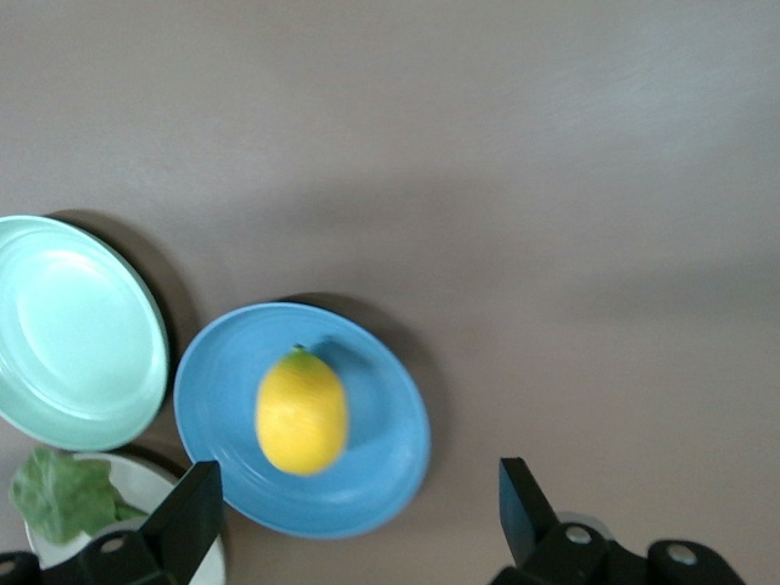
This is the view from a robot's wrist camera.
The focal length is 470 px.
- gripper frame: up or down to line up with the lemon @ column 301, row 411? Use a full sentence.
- In gripper coordinates, the vertical direction toward the lemon @ column 301, row 411 is down.
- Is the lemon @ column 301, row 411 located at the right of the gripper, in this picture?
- No
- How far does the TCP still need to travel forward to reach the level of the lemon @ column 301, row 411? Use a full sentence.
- Along the tool axis, the lemon @ column 301, row 411 sits beyond the tool tip by 14.1 centimeters.
